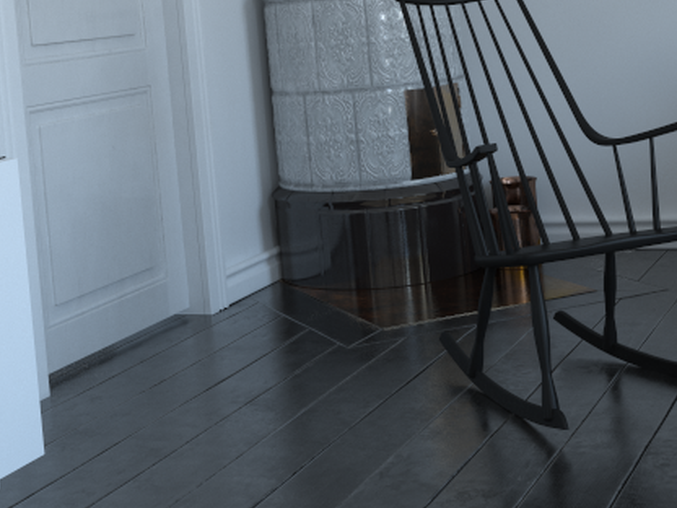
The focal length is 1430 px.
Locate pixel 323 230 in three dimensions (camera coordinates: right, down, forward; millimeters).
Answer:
(-54, -84, 4987)

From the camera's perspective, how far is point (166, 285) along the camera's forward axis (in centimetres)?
468

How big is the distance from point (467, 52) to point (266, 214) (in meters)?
0.98

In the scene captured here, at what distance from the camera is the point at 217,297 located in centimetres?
482

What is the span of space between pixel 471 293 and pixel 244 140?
3.20ft

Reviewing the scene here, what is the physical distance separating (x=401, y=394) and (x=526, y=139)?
1931 millimetres

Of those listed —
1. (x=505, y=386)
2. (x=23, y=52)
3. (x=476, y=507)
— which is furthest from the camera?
(x=23, y=52)

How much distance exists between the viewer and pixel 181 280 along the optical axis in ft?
15.6

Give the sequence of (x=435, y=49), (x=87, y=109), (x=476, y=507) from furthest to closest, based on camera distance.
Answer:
(x=435, y=49) → (x=87, y=109) → (x=476, y=507)

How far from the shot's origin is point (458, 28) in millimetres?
5068

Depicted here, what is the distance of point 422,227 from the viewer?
4952 mm

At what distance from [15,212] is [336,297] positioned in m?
2.08

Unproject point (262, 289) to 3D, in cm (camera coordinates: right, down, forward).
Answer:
(-27, 12, 514)

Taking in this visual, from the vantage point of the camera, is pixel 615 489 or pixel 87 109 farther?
pixel 87 109

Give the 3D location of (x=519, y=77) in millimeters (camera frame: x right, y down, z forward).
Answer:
(677, -655, 5323)

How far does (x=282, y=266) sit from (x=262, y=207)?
0.22 meters

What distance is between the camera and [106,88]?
4.34 m

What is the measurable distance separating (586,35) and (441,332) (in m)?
1.50

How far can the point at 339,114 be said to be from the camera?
490cm

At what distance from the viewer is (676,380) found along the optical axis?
3.60 metres

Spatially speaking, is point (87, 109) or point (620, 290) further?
point (620, 290)

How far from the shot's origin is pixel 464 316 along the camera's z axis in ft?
14.6

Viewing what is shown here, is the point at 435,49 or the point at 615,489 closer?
the point at 615,489
